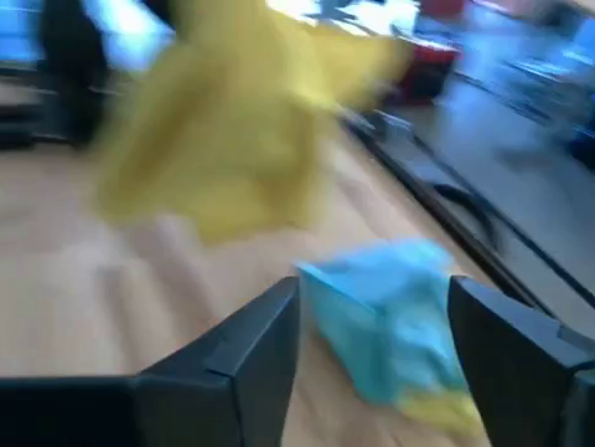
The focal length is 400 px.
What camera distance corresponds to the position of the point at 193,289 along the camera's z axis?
0.42 metres

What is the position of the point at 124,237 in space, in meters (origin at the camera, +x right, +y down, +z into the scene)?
(-0.187, 0.016, 0.461)

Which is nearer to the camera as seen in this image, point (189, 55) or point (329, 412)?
point (189, 55)

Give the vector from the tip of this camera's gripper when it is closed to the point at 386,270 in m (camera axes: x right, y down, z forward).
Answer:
(0.069, 0.029, 0.300)

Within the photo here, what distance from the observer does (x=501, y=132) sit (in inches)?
106.87

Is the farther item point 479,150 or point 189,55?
point 479,150

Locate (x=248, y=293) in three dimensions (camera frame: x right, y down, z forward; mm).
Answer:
(-50, 74, 431)

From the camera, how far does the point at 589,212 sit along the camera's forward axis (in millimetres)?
2142

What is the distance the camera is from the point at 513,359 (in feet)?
0.23

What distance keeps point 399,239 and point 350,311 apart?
0.19m

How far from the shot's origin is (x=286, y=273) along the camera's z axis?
45.6 centimetres

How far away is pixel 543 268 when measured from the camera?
178.9 centimetres

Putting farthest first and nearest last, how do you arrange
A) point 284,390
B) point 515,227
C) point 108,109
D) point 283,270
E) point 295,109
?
point 515,227 > point 108,109 > point 283,270 > point 295,109 > point 284,390

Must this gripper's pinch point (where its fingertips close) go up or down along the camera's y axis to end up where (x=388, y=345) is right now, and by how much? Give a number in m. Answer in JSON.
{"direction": "down", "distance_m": 0.088}

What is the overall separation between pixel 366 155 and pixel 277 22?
0.46 m

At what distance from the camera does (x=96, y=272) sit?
42.4 centimetres

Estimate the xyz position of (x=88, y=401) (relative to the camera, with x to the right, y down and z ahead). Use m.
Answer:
(-0.018, 0.015, 0.037)

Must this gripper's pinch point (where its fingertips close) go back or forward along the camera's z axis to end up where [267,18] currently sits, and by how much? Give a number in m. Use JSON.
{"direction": "forward", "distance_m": 0.092}

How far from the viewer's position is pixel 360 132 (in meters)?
0.68

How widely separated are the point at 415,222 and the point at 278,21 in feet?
1.32

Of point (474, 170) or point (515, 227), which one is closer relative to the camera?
point (515, 227)

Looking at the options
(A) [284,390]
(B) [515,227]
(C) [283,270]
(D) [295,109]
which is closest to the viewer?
(A) [284,390]

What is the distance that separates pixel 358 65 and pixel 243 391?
21.1 cm

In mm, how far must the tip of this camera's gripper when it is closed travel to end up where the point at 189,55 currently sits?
153

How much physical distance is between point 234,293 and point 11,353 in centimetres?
18.9

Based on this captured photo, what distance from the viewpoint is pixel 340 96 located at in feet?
0.74

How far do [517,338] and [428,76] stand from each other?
3054 millimetres
